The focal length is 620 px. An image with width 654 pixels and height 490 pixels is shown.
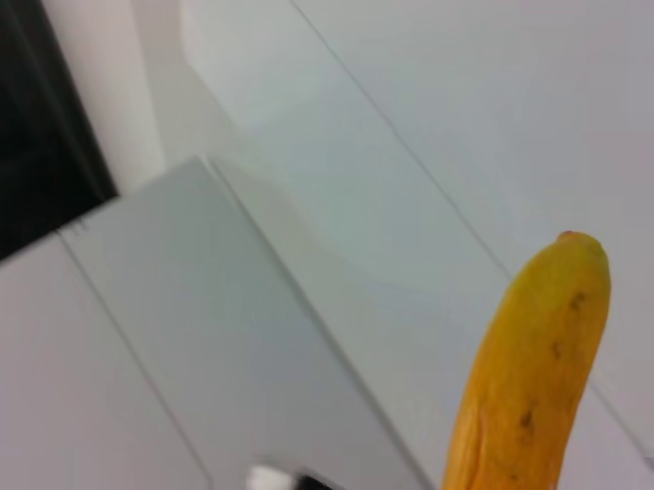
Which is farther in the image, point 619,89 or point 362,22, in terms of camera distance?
point 362,22

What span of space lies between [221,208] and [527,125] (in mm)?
1047

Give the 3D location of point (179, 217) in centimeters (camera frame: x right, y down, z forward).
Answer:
(-35.2, -6.6, 141.3)

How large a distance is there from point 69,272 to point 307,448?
0.65m

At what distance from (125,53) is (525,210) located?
4.152ft

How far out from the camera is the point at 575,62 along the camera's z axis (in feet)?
1.26

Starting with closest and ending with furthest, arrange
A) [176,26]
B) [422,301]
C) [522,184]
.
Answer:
[522,184] < [422,301] < [176,26]

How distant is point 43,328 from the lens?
134.6 cm

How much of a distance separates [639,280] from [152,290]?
3.666 feet

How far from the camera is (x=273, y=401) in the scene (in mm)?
1320

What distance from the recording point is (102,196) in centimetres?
348.7

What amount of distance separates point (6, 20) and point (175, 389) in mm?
1886

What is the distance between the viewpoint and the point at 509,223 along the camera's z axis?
21.01 inches

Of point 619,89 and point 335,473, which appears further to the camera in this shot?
point 335,473

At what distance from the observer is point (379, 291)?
89.6 centimetres

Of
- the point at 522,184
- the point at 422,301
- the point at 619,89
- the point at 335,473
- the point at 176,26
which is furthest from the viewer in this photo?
the point at 335,473

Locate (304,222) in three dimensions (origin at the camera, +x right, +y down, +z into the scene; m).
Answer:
(-0.050, -0.042, 1.026)

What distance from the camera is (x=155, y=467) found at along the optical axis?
1286mm

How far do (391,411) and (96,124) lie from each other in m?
2.07

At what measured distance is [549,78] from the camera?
0.41 metres

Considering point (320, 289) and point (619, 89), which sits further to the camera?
point (320, 289)

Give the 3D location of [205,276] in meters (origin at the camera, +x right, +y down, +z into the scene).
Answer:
(-0.286, 0.065, 1.381)

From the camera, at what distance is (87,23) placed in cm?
170.1
